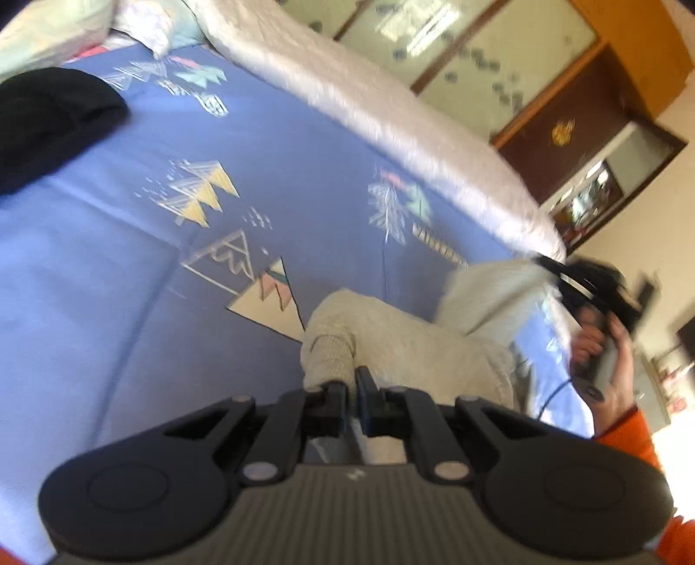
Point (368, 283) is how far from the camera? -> ~45.3 centimetres
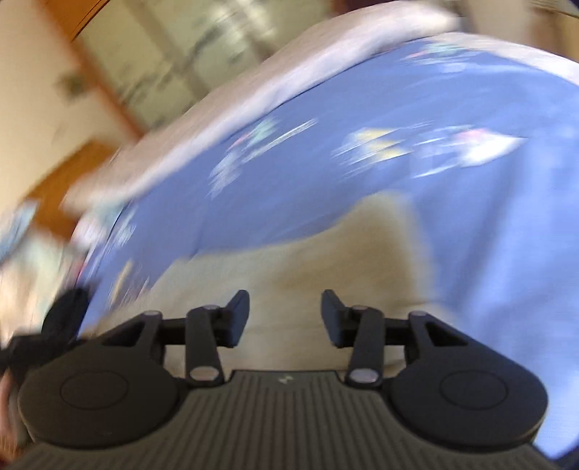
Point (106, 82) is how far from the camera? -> ~178.7 centimetres
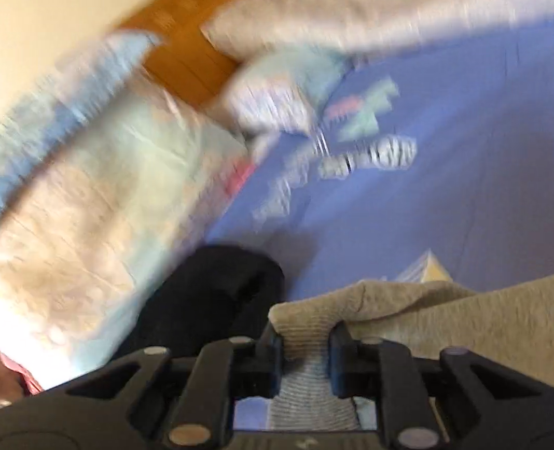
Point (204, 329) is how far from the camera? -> ~41.9 centimetres
